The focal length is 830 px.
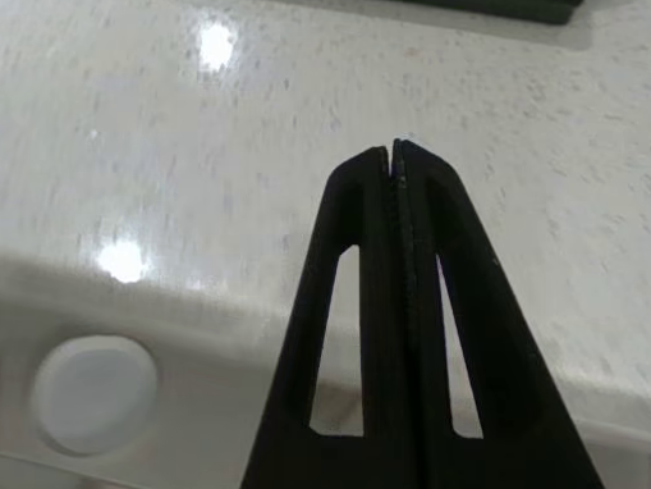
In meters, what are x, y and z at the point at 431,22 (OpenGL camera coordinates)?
(0.046, 0.095, -0.354)

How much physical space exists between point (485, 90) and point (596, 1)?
75 mm

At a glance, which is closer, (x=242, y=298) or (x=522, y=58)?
(x=242, y=298)

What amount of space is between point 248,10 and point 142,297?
135 mm

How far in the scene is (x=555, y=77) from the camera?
0.343m

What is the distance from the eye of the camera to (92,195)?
1.009ft

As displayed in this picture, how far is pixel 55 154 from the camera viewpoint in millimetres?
315

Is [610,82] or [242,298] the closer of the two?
[242,298]

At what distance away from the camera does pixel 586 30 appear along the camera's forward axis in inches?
14.00

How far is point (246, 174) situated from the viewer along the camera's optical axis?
314 mm

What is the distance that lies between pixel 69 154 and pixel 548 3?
0.205 metres

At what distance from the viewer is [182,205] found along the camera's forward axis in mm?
307

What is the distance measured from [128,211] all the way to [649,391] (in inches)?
7.63

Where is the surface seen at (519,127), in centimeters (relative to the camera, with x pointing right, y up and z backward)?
(7.8, 4.7, -33.0)

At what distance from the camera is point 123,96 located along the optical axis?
328mm

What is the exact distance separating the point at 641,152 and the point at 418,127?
89mm

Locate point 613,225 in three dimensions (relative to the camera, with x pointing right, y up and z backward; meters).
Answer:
(0.108, 0.007, -0.311)

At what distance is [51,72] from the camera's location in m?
0.333

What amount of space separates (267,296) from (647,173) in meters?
0.156

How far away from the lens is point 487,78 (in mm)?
341

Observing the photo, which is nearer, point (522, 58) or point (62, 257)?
point (62, 257)
